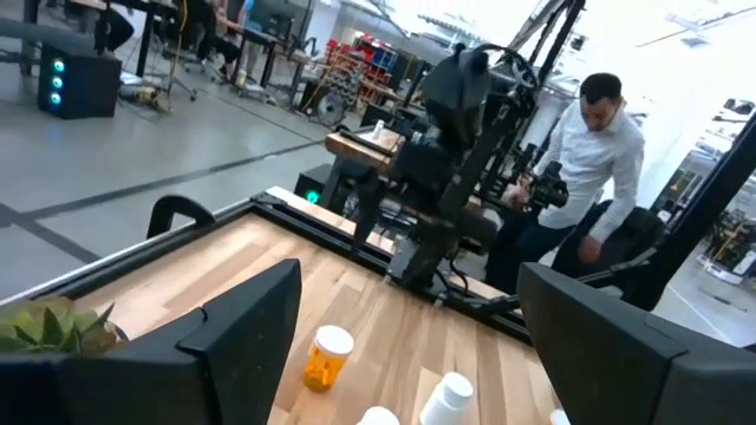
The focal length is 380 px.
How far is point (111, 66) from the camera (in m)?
2.912
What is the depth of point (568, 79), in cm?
467.9
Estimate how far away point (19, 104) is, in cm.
271.4
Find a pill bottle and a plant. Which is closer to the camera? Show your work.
Pill bottle: pixel (332, 347), depth: about 43.1 cm
Plant: pixel (43, 325), depth: about 26.8 cm
Comparison: 26.8 < 43.1
Closer: plant
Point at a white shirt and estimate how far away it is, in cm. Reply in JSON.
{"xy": [599, 155], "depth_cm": 178.8}
